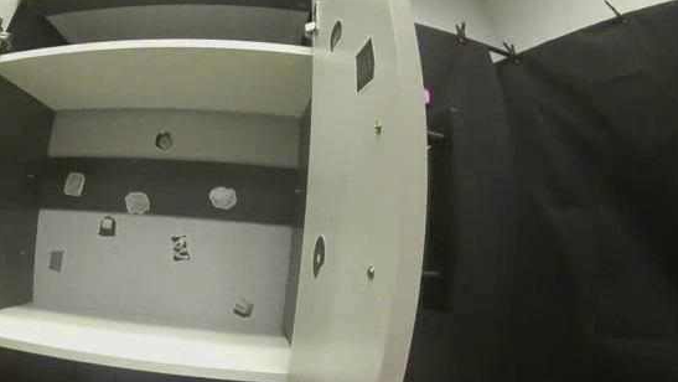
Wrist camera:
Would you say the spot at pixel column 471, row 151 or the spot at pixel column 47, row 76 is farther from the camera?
spot at pixel column 471, row 151
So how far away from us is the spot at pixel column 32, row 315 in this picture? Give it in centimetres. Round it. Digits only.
48
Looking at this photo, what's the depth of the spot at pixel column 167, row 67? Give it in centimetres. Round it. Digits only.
56
